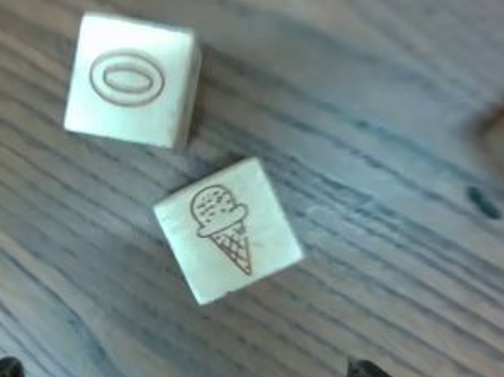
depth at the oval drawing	14.1 cm
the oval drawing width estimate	1.9 cm
